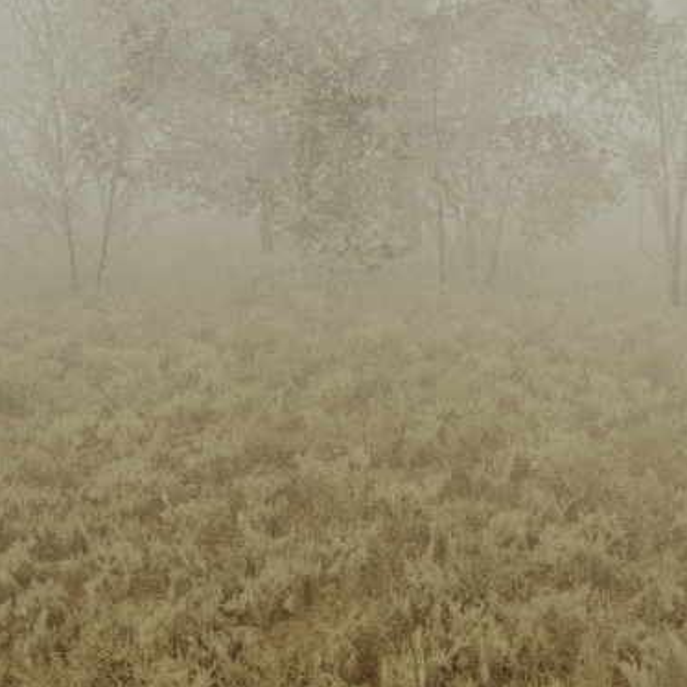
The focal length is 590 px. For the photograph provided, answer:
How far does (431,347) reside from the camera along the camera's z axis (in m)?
9.87

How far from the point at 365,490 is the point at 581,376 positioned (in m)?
4.33

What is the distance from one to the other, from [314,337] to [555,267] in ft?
21.4

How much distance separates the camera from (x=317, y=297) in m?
12.0

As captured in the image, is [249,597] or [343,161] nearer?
[249,597]

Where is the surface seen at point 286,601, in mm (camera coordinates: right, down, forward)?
(-389, 1967, 5137)

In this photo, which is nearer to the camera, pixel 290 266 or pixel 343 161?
pixel 343 161

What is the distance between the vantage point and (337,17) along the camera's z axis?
31.8 feet

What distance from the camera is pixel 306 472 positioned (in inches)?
249

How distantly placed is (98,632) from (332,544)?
1856 mm

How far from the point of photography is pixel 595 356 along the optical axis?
8728 millimetres

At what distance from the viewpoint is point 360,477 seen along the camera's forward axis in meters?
5.96

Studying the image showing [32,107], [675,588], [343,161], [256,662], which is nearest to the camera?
[256,662]

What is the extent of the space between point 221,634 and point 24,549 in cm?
222

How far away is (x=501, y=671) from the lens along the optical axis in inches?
167

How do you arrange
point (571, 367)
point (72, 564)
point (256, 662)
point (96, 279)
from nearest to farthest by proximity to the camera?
point (256, 662) < point (72, 564) < point (571, 367) < point (96, 279)

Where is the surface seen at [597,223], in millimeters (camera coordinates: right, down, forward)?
(8739, -4089, 18813)

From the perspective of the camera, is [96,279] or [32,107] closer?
[32,107]

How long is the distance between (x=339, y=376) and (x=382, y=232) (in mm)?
3023

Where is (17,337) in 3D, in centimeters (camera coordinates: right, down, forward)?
(-556, -23, 1144)

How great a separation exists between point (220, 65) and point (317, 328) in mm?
5663

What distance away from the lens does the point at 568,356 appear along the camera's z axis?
31.6 ft

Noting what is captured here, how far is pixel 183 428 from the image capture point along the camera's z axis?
306 inches
